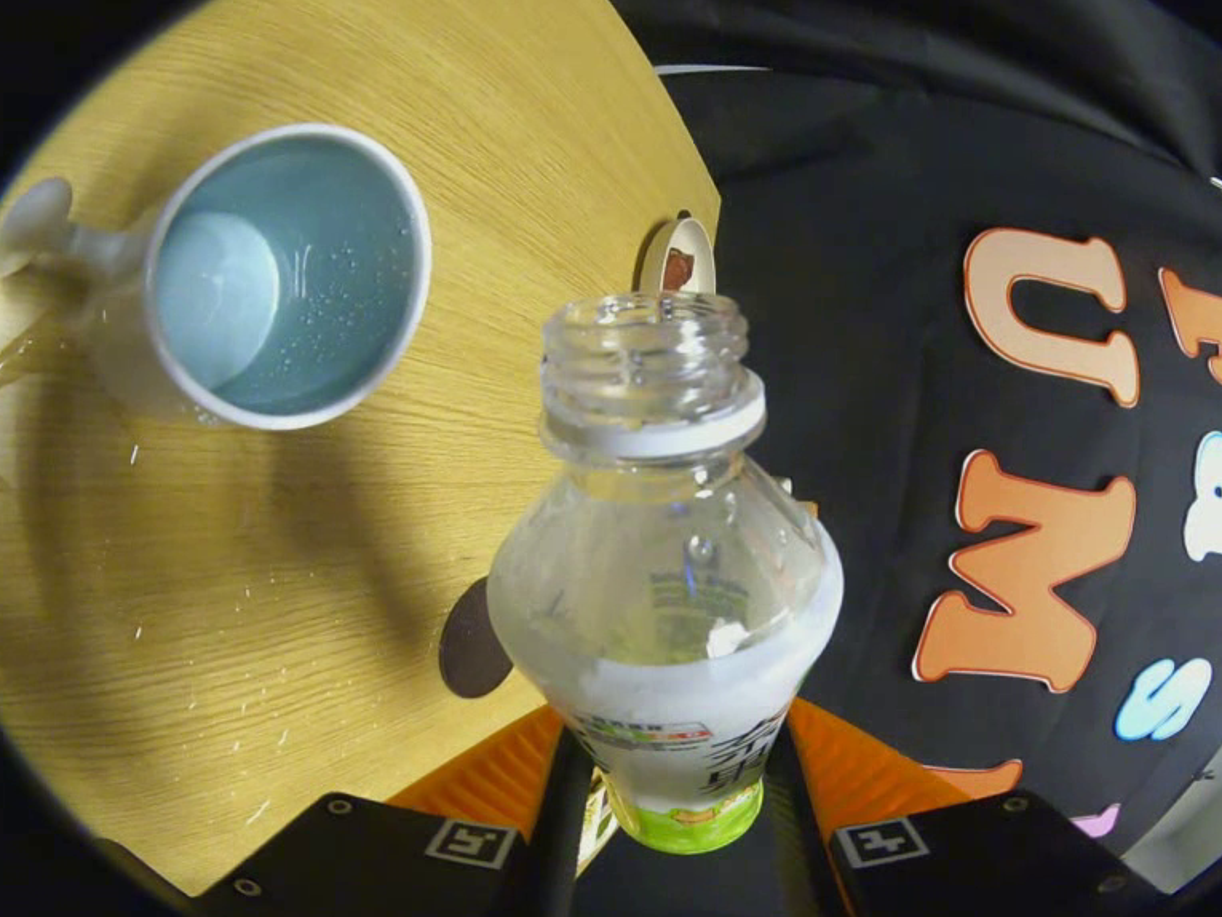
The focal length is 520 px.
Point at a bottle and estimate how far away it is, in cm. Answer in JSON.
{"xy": [663, 572], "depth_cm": 7.8}
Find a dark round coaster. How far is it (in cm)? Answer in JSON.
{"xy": [472, 657], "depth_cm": 35.7}
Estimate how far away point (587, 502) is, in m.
0.081
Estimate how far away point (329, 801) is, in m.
0.065
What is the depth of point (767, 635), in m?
0.078
